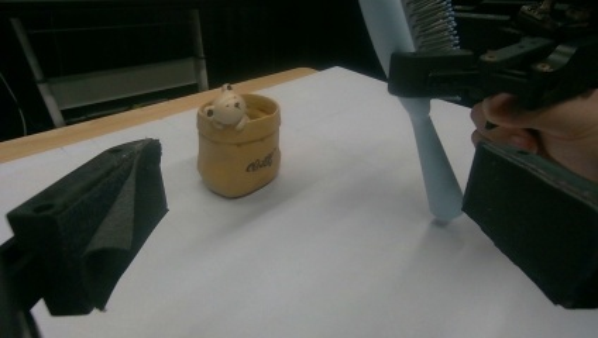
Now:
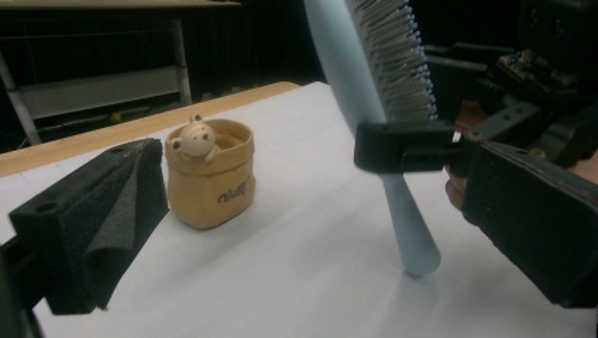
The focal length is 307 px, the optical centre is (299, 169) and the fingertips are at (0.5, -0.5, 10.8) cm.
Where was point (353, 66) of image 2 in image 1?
[388, 4]
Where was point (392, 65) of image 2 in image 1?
[422, 4]
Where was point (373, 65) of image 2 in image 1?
[405, 3]
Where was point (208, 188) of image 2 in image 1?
[237, 156]
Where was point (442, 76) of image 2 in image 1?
[468, 28]
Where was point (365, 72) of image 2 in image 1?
[399, 9]
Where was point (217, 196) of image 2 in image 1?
[246, 165]
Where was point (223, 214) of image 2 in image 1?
[251, 184]
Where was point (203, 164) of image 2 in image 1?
[234, 132]
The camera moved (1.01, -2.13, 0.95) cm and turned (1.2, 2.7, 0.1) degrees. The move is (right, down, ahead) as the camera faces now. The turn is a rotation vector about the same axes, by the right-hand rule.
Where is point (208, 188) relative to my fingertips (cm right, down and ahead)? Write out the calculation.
Match in image 1: (237, 156)
Lens distortion: small
Without the rotation = (237, 156) rotated by (-1.2, -2.7, -0.1) degrees = (222, 162)
Shift in y = 162 - 188 = -26 px
Pixels from centre = 162 - 169 = -7 px
Depth = (focal length · move down - pixels from centre · move ahead) / shift = (307 · (-2.13) - (-7) · 0.95) / (-26) = (-653.91 - (-6.65)) / (-26) = -647.26 / (-26) = 24.9 cm
Right of the camera = (x - centre x) · depth / focal length = (208 - 299) · 24.9 / 307 = -7.4 cm
Down from the camera = (y - centre y) · depth / focal length = (188 - 169) · 24.9 / 307 = 1.5 cm
Offset = (right, down, depth) - fingertips = (-7.4, 1.5, 24.9) - (0.5, -0.5, 10.8) = (-7.9, 2.0, 14.1) cm
Between the fingers? no
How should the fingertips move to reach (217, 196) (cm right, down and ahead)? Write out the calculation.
Match in image 1: (246, 165)
Lens distortion: small
Without the rotation = (246, 165) rotated by (-1.2, -2.7, -0.1) degrees = (231, 172)
Shift in y = 172 - 196 = -24 px
Pixels from centre = 172 - 169 = 3 px
Depth = (focal length · move down - pixels from centre · move ahead) / shift = (307 · (-2.13) - 3 · 0.95) / (-24) = (-653.91 - 2.85) / (-24) = -656.76 / (-24) = 27.4 cm
Right of the camera = (x - centre x) · depth / focal length = (217 - 299) · 27.4 / 307 = -7.3 cm
Down from the camera = (y - centre y) · depth / focal length = (196 - 169) · 27.4 / 307 = 2.4 cm
Offset = (right, down, depth) - fingertips = (-7.3, 2.4, 27.4) - (0.5, -0.5, 10.8) = (-7.8, 2.9, 16.6) cm
Between the fingers? no
